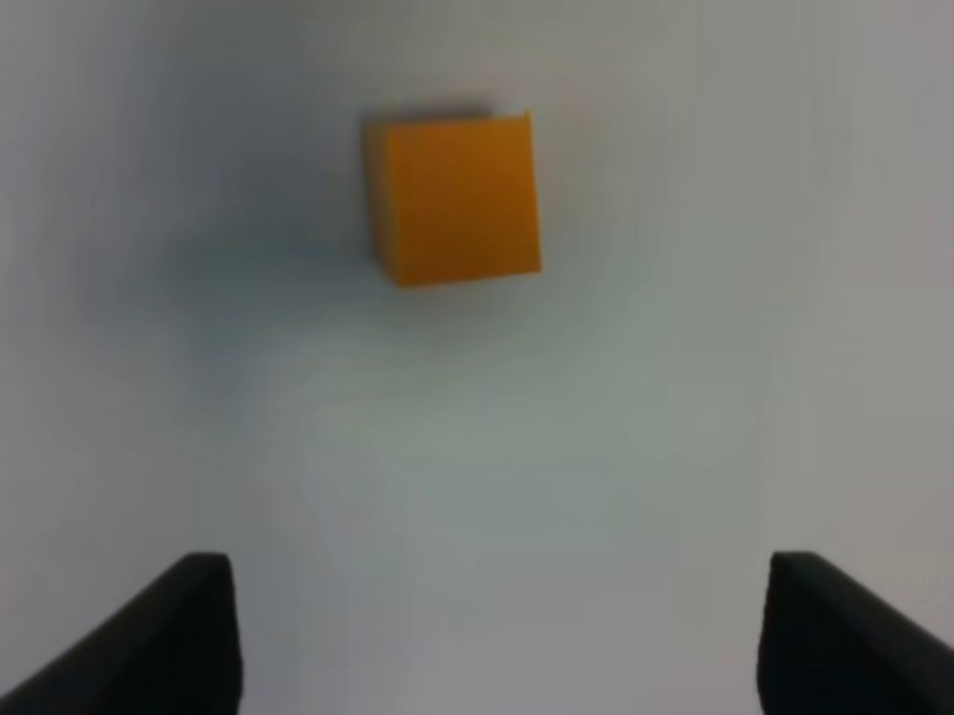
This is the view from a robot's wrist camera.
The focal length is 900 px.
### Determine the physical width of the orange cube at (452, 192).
about 0.046 m

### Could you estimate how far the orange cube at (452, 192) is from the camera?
about 0.233 m

